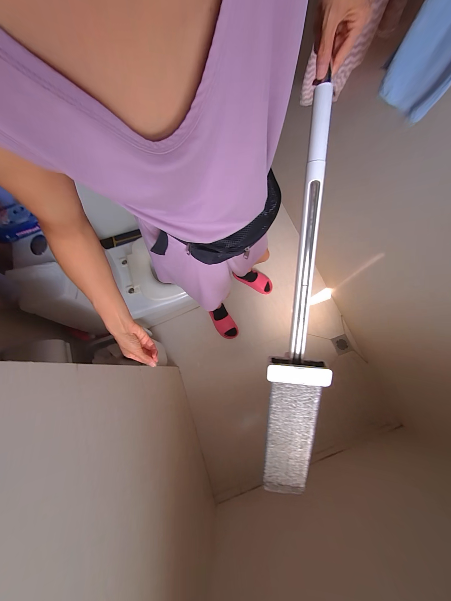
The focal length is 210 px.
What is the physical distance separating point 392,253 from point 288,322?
59.0 cm

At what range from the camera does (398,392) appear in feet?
3.947

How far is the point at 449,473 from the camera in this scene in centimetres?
99.0

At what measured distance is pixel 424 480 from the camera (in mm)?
1049

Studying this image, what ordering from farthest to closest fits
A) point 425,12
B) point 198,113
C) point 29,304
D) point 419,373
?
point 419,373, point 29,304, point 425,12, point 198,113

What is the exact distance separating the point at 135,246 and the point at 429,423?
1.653 metres

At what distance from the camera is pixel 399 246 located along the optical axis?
97.7 cm

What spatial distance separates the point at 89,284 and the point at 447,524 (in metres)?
1.664

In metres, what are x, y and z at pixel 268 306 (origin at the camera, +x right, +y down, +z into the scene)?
(0.264, 0.033, 1.294)

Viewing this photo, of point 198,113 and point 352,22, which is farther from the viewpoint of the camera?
point 352,22

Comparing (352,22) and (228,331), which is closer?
(352,22)

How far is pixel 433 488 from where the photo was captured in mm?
1021

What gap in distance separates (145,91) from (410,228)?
113.4cm

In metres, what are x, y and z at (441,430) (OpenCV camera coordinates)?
(1.019, 0.615, 1.013)

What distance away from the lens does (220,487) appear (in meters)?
0.996

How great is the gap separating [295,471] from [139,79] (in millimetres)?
702

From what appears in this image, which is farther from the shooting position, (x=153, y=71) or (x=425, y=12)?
(x=425, y=12)

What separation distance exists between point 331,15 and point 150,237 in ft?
1.341

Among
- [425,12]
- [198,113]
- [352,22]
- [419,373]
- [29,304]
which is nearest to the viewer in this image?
[198,113]

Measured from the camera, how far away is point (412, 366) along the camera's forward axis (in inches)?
43.05

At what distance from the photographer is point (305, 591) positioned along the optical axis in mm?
1085

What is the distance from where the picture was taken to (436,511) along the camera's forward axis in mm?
988

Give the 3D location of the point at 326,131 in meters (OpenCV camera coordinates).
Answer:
(0.164, -0.274, 0.349)
